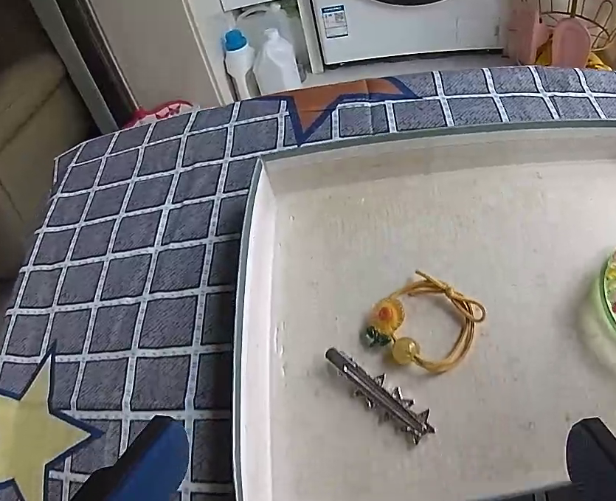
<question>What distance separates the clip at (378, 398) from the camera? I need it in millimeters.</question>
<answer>The camera is 204 millimeters from the clip at (378, 398).</answer>
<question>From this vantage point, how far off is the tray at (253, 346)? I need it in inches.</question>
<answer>The camera is 9.0 inches from the tray at (253, 346).</answer>
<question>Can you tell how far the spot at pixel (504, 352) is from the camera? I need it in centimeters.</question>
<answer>The spot at pixel (504, 352) sits about 20.8 centimeters away.</answer>
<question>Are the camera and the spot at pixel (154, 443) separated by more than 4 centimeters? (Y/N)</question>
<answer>Y</answer>
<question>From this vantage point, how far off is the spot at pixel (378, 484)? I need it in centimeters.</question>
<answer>Maybe 18.6 centimeters.</answer>
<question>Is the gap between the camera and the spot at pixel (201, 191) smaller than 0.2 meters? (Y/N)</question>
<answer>N</answer>
